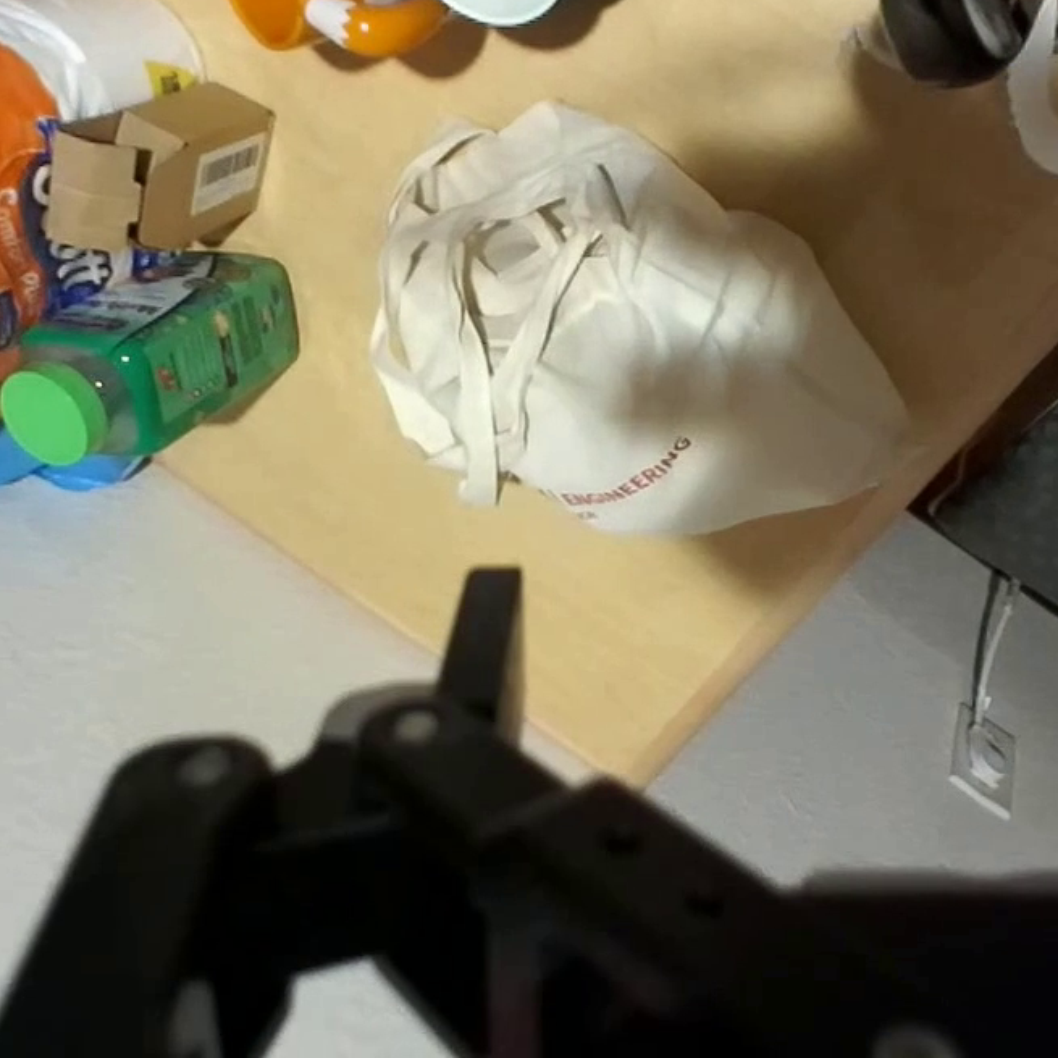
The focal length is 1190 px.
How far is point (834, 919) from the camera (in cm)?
8.7
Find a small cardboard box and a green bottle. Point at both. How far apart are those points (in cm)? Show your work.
Small cardboard box: at (159, 163), depth ~ 67.1 cm
Green bottle: at (173, 344), depth ~ 70.1 cm
Gap across the image ~ 9.9 cm
Depth gap = 70.1 - 67.1 = 3.0 cm
Distance = sqrt(gap across the image**2 + depth gap**2) = sqrt(9.9**2 + 3.0**2) = 10.3 cm
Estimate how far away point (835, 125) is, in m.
0.637
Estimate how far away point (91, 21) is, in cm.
68.2
